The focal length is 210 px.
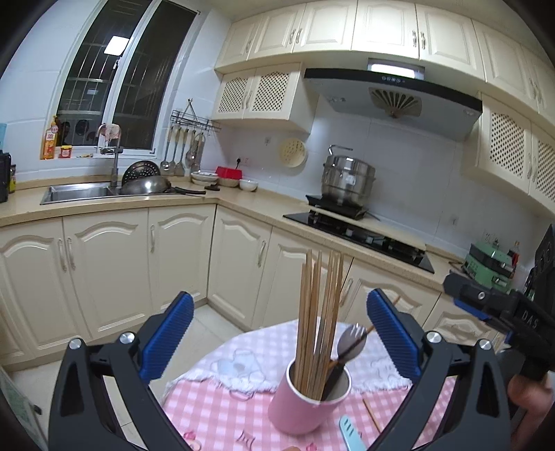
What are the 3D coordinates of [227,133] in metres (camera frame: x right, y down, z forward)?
(-0.470, -0.881, 1.727)

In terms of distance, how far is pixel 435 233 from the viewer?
1073 millimetres

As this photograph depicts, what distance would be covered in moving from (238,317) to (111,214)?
37.14 inches

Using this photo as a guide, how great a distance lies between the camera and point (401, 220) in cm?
119.2

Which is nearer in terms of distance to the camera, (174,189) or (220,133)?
(174,189)

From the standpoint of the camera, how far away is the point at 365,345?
15.62 inches

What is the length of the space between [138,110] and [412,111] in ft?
5.773

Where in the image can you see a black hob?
[360,236]

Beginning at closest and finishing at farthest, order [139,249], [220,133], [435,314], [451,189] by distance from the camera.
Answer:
1. [435,314]
2. [139,249]
3. [451,189]
4. [220,133]

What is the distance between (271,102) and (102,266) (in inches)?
52.83

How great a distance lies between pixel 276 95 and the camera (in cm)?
118.0

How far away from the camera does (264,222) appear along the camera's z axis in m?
1.035

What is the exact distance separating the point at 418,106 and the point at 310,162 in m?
0.855

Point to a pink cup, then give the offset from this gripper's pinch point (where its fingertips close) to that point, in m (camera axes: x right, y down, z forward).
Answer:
(298, 406), offset (0.020, 0.152, 0.042)

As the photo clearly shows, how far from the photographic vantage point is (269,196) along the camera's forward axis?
1598 millimetres

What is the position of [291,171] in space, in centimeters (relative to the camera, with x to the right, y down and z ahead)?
(8.9, -45.6, 156.0)

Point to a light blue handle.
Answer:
(350, 433)

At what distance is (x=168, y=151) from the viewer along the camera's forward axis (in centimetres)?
133.8

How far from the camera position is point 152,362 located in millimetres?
61

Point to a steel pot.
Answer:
(347, 180)

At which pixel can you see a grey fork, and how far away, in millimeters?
[350,338], 229 millimeters

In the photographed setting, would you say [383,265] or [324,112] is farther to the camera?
[324,112]

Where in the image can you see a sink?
(80, 193)
